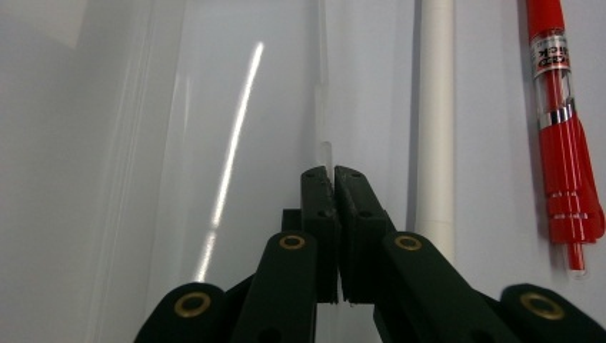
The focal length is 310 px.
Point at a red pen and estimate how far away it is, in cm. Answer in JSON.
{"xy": [575, 212], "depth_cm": 10.4}
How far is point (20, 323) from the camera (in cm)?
11.5
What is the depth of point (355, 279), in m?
0.076
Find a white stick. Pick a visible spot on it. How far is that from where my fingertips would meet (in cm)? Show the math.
Where the fingertips would meet: at (329, 192), depth ≈ 11.4 cm
White stick: at (436, 92), depth ≈ 13.0 cm
Ahead = object depth - fingertip depth = 13.0 - 11.4 = 1.6 cm
Right of the fingertips ≈ 4.6 cm
Down from the fingertips ≈ -4.1 cm
Total distance = √(ahead² + right² + down²) = √(1.6² + 4.6² + (-4.1)²) = 6.4 cm
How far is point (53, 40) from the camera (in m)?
0.153
